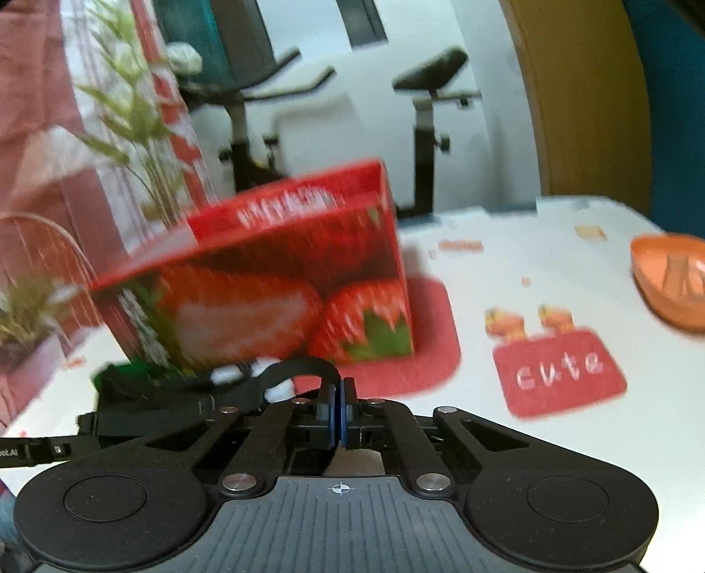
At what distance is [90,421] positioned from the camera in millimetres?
191

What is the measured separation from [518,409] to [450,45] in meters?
1.238

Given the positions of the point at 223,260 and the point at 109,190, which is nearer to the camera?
the point at 223,260

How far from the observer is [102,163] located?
54.2 centimetres

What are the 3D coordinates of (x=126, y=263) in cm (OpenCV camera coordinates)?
(-25.0, -5.3, 32.8)

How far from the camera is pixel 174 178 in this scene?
2.525ft

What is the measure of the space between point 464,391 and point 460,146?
1.131 meters

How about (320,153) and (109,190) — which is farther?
(320,153)

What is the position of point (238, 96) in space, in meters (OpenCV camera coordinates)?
(-0.310, -0.654, 0.830)

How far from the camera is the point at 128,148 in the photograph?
608 millimetres

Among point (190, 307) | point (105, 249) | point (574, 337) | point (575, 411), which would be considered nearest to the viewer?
point (575, 411)

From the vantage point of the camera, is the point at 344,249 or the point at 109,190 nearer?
the point at 344,249

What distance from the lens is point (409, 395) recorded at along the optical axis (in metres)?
0.223

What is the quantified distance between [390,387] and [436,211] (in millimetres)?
1117

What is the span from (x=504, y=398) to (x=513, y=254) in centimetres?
22.1

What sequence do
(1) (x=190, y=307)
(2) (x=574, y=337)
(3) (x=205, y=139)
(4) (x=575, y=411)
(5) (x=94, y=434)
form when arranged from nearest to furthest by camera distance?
(4) (x=575, y=411) → (5) (x=94, y=434) → (2) (x=574, y=337) → (1) (x=190, y=307) → (3) (x=205, y=139)

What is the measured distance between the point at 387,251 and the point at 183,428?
0.167 metres

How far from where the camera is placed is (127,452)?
6.3 cm

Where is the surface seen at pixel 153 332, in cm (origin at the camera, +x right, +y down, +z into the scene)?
(-17.8, 2.3, 28.2)

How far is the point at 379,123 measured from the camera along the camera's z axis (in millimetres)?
1071

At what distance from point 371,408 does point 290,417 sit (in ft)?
0.093

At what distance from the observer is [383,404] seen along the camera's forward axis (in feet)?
0.348

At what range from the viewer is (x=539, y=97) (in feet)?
1.468
